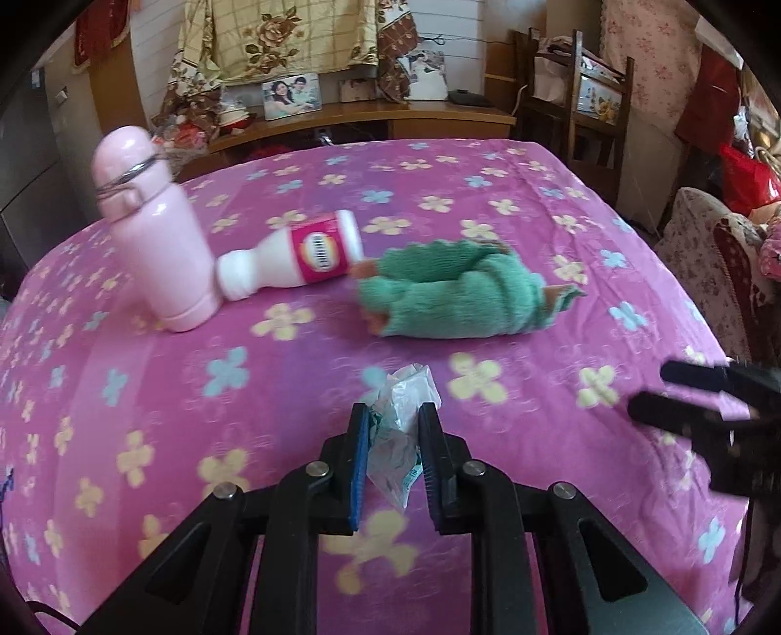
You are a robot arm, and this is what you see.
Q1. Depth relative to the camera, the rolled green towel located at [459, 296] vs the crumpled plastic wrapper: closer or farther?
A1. farther

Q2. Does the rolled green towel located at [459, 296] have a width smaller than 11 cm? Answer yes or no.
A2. yes

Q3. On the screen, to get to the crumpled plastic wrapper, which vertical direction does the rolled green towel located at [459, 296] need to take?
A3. down

